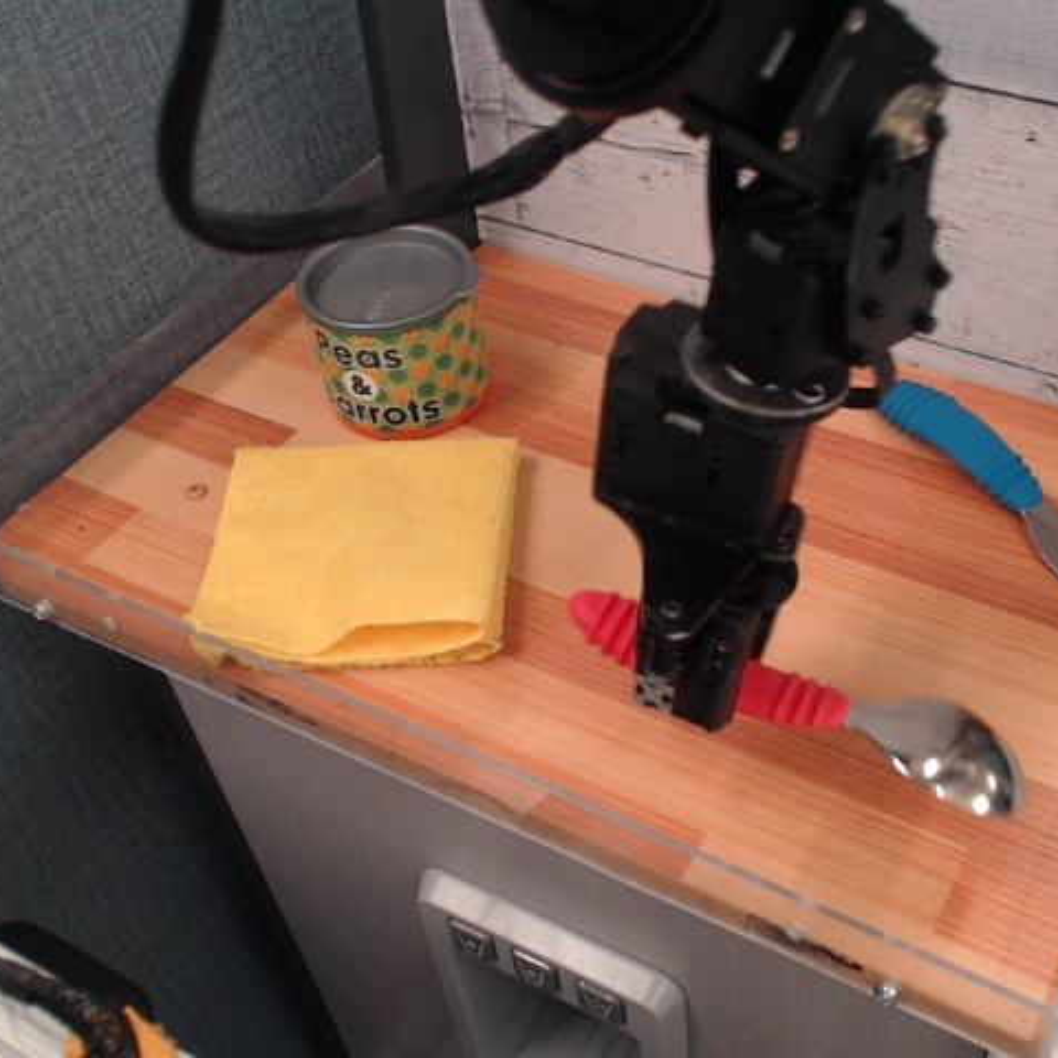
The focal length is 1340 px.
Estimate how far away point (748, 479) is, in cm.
32.3
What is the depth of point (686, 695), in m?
0.367
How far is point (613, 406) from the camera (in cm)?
32.6
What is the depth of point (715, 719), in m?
0.362
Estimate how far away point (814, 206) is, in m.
0.306
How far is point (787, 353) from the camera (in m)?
0.298
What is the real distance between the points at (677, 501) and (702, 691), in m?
0.058
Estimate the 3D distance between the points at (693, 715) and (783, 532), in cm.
6.2
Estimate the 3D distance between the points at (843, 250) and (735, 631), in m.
0.098
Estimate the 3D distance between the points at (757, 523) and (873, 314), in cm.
6.2
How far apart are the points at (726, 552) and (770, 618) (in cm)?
6.0
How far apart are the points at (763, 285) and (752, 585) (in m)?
0.110
